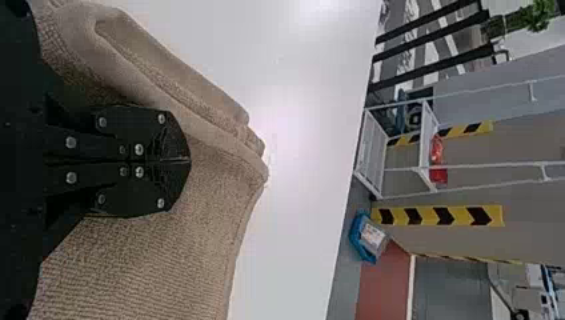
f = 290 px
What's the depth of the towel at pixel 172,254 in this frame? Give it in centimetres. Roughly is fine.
20 centimetres

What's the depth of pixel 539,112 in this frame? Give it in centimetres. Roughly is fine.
180 centimetres

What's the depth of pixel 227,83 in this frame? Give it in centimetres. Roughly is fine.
27 centimetres

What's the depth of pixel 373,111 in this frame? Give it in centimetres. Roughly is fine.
237 centimetres

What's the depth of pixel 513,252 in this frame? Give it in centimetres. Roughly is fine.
196 centimetres

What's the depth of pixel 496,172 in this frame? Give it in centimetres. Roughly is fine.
177 centimetres

